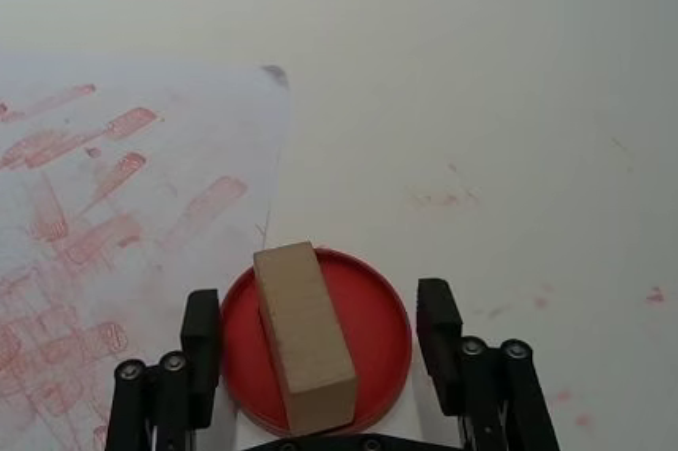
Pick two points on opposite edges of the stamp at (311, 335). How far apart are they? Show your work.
True size ≈ 2.0 cm
Edge pixels: (270, 346), (341, 329)
Size in pixels = √((341 - 270)² + (346 - 329)²) = 73 px
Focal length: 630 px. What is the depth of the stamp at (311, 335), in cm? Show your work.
Distance = focal length × true size / size in pixels = 630 × 2.0 / 73 = 17.3 cm
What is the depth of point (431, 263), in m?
0.233
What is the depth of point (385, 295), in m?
0.212
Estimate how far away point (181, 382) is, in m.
0.144
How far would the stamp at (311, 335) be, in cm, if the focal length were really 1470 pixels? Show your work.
Distance = focal length × true size / size in pixels = 1470 × 2.0 / 73 = 40.3 cm
